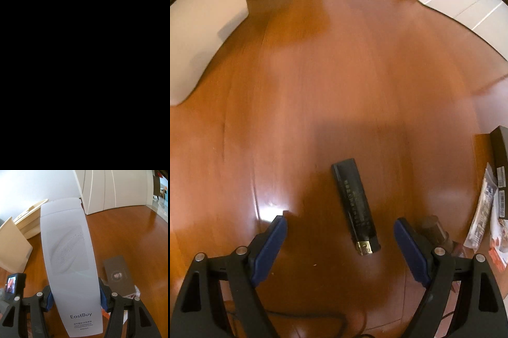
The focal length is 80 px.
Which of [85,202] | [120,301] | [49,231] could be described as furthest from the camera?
[85,202]

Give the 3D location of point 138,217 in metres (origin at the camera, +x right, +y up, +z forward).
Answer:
(0.417, 0.275, 0.446)

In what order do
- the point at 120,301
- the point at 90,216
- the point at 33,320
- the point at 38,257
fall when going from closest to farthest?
1. the point at 33,320
2. the point at 120,301
3. the point at 38,257
4. the point at 90,216

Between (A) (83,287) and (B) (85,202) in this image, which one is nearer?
(A) (83,287)

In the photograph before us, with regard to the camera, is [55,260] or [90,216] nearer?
[55,260]

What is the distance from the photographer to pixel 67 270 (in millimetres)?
84

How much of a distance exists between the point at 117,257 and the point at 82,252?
19.8 centimetres

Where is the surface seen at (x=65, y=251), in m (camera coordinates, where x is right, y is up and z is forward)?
(-0.021, 0.003, 0.086)

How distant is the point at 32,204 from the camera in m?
0.53

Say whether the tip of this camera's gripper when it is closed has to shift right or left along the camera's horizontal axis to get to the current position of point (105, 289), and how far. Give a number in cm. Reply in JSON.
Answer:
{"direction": "right", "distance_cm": 3.6}

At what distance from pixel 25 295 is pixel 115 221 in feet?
2.10

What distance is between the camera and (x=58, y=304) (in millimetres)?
80

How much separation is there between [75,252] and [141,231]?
462mm

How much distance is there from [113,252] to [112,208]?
45.6 cm

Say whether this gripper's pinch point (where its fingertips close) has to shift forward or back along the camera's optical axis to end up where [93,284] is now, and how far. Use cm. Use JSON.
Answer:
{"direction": "back", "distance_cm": 3.9}

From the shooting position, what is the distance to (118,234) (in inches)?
14.63

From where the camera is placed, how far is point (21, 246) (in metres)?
0.34

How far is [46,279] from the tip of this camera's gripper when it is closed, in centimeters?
22.9

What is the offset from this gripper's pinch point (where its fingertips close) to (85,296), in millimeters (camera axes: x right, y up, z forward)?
(12, -7, -41)

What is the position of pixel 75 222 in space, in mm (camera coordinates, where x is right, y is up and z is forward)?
(-10, 38, 90)

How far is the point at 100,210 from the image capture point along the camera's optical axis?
0.53m

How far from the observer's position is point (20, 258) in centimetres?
32.4

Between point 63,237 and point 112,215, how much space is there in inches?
20.54

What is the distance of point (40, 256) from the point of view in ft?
1.25

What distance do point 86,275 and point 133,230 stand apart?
16.96 inches

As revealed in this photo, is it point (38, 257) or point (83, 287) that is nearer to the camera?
point (83, 287)

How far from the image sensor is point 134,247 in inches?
12.16
